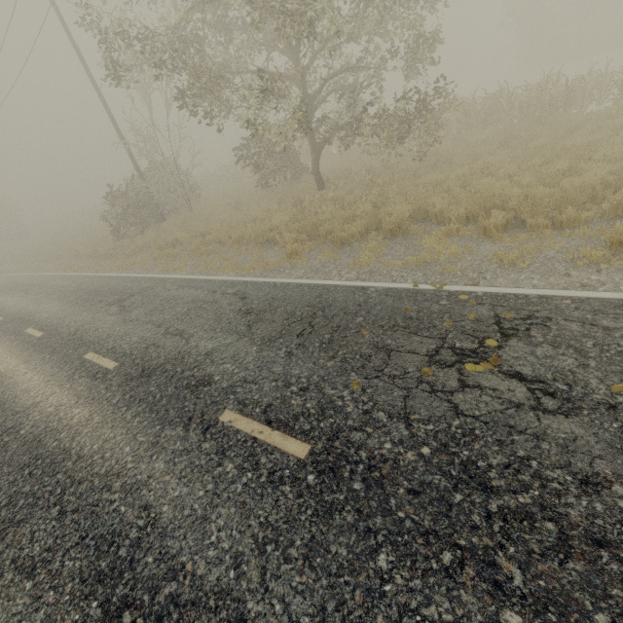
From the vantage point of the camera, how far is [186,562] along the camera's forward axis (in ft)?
9.72

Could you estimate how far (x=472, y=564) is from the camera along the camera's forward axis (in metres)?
2.33

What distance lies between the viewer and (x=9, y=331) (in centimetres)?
1062

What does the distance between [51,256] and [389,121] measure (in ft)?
83.5

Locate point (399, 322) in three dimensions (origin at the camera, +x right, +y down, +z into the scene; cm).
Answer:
(140, 18, 494)

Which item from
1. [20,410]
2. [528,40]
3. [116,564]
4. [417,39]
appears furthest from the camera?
[528,40]

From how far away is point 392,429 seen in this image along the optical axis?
11.2 ft

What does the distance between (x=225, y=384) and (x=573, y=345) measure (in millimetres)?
4674

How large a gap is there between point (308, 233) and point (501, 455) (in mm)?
8164

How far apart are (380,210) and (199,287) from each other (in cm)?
606

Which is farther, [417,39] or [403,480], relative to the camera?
[417,39]

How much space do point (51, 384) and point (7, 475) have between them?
2.26 m

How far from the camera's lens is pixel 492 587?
2.20 meters

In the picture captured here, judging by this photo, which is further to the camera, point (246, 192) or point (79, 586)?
point (246, 192)

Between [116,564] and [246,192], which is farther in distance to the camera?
[246,192]

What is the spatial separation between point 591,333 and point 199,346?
6.06 m

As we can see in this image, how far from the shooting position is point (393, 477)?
300 centimetres

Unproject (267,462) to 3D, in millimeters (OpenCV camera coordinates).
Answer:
(-505, 1725, 3549)

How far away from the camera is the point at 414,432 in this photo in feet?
10.9

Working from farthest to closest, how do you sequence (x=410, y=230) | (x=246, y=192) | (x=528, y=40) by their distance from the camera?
(x=528, y=40), (x=246, y=192), (x=410, y=230)

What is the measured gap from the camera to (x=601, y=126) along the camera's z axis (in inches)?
395

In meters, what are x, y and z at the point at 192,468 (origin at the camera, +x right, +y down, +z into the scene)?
(-1.45, 1.92, 3.80)

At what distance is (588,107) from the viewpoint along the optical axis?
14.1 metres
